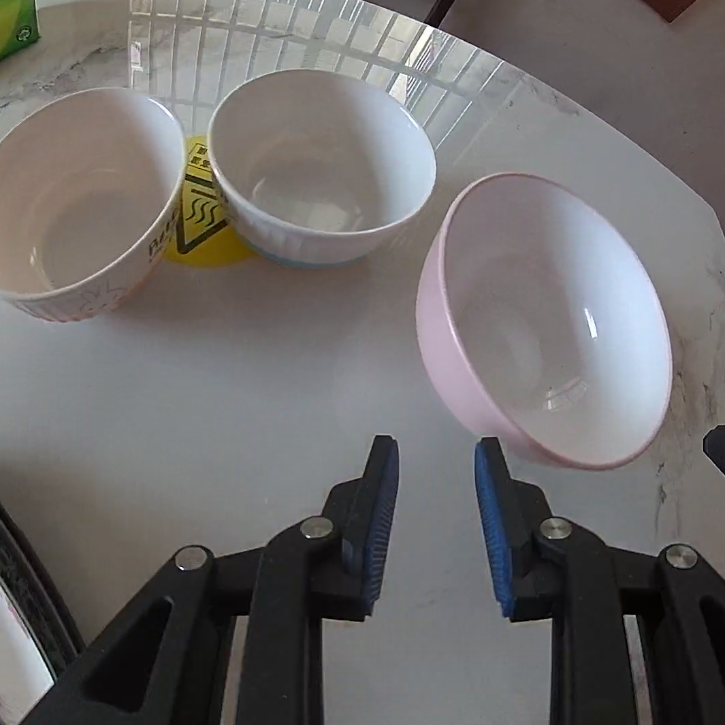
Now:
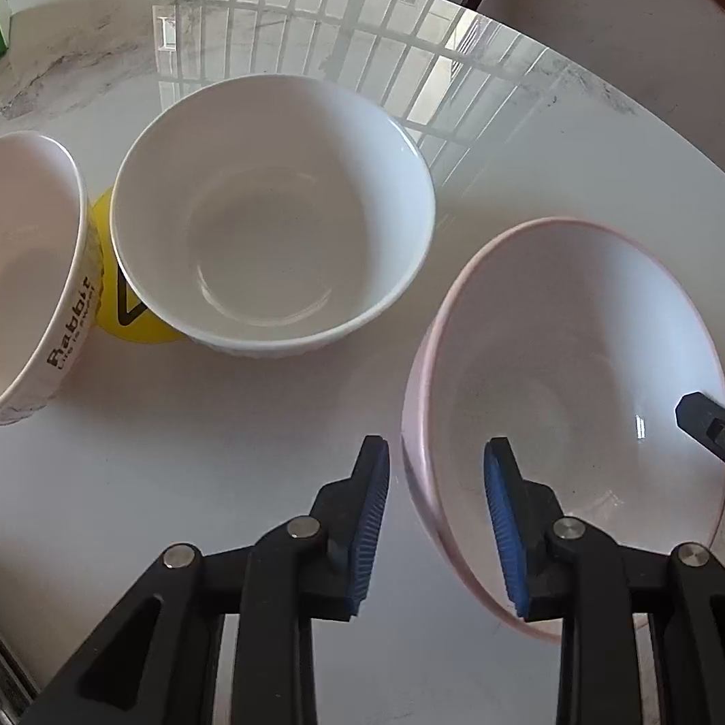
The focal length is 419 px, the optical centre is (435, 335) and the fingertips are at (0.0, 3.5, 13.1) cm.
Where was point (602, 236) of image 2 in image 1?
[554, 189]
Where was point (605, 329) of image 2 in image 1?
[558, 259]
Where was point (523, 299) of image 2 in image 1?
[498, 232]
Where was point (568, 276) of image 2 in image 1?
[529, 215]
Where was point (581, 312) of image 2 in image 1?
[539, 245]
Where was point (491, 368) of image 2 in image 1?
[476, 288]
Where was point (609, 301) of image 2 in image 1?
[560, 236]
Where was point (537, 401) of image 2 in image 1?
[510, 321]
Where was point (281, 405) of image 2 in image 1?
[312, 319]
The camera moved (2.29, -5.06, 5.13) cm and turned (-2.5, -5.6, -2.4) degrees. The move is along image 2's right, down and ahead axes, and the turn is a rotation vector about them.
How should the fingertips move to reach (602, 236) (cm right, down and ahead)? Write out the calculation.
Same point in image 1: (554, 189)
Lens distortion: too large to triangulate
Depth by eye ~ 15.4 cm
Right of the camera ~ 6.6 cm
Down from the camera ~ -4.0 cm
From the fingertips = (right, down, depth) - fingertips = (6.6, -4.0, 15.4) - (0.0, 3.5, 13.1) = (6.6, -7.5, 2.3) cm
Would closing now pinch that exact spot? no
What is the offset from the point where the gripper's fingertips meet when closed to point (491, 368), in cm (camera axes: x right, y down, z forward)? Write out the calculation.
Same point in image 1: (476, 288)
Lens distortion: small
With the camera's turn undone = (476, 288) rotated by (2.5, 5.6, 2.4) degrees = (521, 271)
Disparity in y = 271 - 368 = -97 px
Pixels from centre = 271 - 335 = -64 px
Depth = (focal length * move down - pixels from centre * move ahead) / disparity = (419 * (-5.06) - (-64) * 5.13) / (-97) = (-2120.14 - (-328.32)) / (-97) = -1791.82 / (-97) = 18.5 cm
Right of the camera = (x - centre x) * depth / focal length = (491 - 435) * 18.5 / 419 = 2.5 cm
Down from the camera = (y - centre y) * depth / focal length = (368 - 335) * 18.5 / 419 = 1.5 cm
From the fingertips = (right, down, depth) - fingertips = (2.5, 1.5, 18.5) - (0.0, 3.5, 13.1) = (2.5, -2.0, 5.4) cm
Would closing now pinch that exact spot? no
